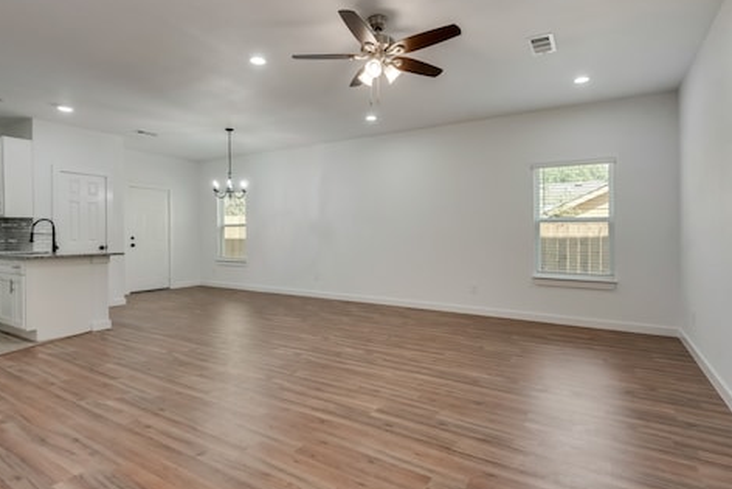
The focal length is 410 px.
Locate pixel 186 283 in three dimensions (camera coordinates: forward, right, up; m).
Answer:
(9.00, -3.98, -0.85)

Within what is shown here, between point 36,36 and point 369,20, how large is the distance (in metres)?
2.78

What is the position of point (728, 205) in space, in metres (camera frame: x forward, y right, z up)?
(2.85, 2.52, 0.27)

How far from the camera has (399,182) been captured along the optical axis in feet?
21.7

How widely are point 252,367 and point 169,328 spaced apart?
6.85 feet

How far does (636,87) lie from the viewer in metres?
4.56

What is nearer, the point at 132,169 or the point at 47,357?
the point at 47,357

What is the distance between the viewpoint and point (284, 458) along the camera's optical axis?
2.19m

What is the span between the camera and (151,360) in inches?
151

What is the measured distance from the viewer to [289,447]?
2.30 meters

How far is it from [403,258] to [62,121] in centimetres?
554

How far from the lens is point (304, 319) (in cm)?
569

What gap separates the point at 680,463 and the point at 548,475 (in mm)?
747

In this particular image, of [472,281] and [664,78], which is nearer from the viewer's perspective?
[664,78]

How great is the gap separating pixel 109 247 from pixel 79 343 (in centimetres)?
276

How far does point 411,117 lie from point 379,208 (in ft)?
5.53

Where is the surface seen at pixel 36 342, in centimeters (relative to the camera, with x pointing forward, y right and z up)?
(440, -358, -106)

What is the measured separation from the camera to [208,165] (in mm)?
9060

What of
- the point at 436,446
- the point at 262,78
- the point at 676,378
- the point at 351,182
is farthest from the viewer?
the point at 351,182

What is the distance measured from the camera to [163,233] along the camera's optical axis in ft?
28.0

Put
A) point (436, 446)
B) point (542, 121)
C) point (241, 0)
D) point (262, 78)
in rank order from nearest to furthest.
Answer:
point (436, 446)
point (241, 0)
point (262, 78)
point (542, 121)

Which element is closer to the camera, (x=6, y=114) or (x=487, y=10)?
(x=487, y=10)

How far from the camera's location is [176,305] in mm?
6822
